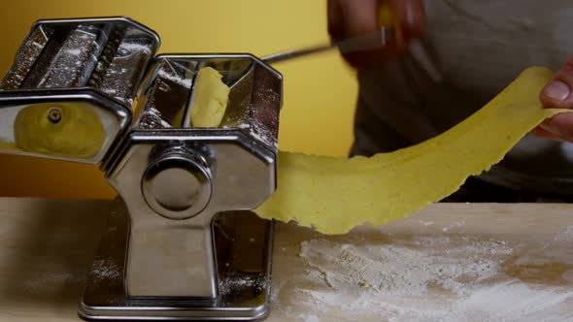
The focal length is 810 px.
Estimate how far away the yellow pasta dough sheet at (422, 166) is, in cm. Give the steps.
Edges: (258, 215), (569, 110)
Physical size ≈ 36.3 cm
Size in pixels = √((569 - 258)² + (215 - 110)²) = 328 px
Depth = focal length × physical size / size in pixels = 810 × 36.3 / 328 = 89.6 cm
